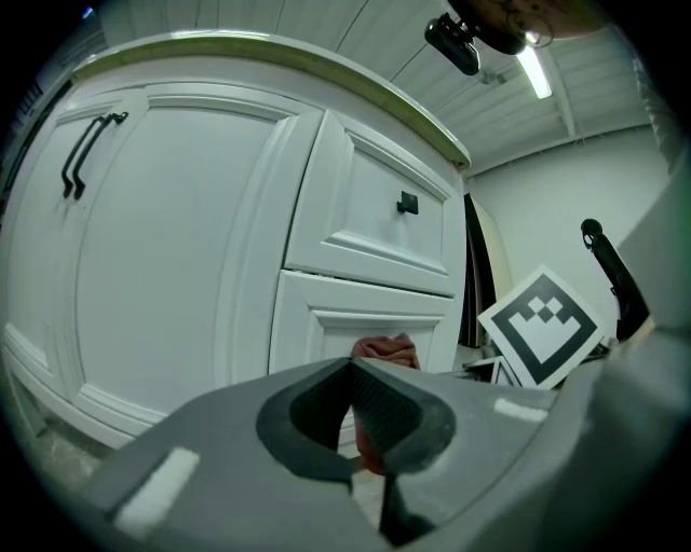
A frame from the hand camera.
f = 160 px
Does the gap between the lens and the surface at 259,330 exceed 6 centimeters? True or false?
True.
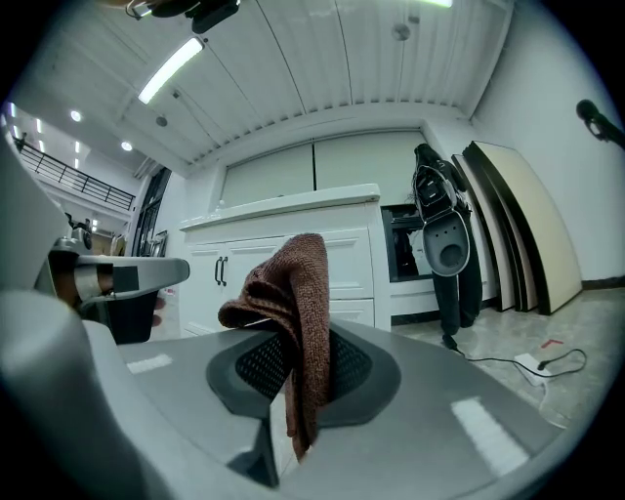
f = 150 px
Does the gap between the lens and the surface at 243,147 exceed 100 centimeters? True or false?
True.
